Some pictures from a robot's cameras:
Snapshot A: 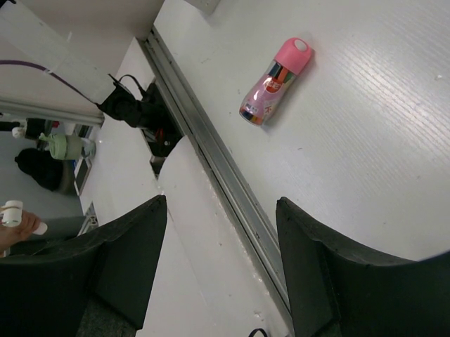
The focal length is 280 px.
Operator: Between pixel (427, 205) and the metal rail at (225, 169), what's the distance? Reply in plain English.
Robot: 0.307 meters or so.
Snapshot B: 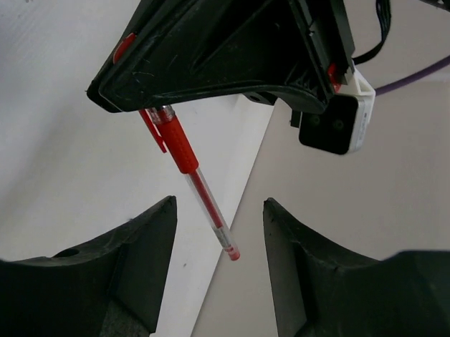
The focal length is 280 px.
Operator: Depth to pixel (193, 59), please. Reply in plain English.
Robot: Somewhere near 0.111 meters.
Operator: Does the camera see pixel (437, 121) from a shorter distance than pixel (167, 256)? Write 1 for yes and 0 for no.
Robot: 0
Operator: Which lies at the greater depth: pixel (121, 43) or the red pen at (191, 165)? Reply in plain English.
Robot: The red pen at (191, 165) is the farther one.
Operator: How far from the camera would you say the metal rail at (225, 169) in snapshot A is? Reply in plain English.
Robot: Roughly 0.501 meters from the viewpoint.
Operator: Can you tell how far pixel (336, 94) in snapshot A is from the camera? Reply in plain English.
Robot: 0.364 meters or so.
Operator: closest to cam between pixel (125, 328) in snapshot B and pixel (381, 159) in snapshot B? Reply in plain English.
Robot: Pixel (125, 328) in snapshot B, by the look of it.
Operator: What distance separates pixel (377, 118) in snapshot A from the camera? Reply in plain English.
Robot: Maybe 0.327 meters.
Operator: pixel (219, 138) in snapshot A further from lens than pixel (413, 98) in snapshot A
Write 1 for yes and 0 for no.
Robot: 1
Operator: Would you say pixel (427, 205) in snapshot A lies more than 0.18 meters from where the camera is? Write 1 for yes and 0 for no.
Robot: 1
